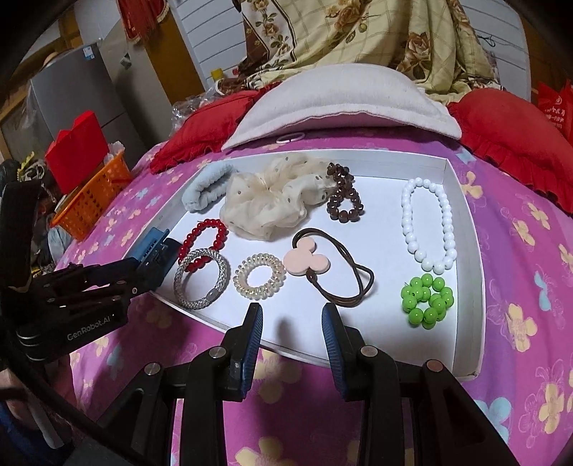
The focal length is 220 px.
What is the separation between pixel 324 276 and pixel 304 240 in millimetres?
39

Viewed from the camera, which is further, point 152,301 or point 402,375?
point 152,301

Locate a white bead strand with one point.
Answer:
[428,223]

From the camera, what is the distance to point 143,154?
115.0 centimetres

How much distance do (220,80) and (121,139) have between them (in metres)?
0.800

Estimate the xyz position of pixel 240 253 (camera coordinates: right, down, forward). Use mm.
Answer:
(-45, -1, 204)

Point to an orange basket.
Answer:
(93,200)

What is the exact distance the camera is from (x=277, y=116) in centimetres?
32.9

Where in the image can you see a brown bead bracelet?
(343, 199)

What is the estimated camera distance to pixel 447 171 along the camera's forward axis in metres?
0.172

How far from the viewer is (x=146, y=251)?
21.8 centimetres

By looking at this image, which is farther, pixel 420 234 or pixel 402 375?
pixel 420 234

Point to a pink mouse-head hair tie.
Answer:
(306, 261)

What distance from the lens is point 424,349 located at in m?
0.110

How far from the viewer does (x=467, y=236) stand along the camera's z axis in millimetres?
123

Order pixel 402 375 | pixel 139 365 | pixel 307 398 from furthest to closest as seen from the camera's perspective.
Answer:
pixel 139 365 → pixel 307 398 → pixel 402 375

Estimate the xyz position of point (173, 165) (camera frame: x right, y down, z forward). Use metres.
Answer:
(-0.296, -0.230, 0.479)

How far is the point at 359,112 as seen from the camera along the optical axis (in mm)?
261

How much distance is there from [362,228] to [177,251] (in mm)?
194

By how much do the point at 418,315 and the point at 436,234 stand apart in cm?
8.1

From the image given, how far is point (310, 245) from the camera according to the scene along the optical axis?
183mm
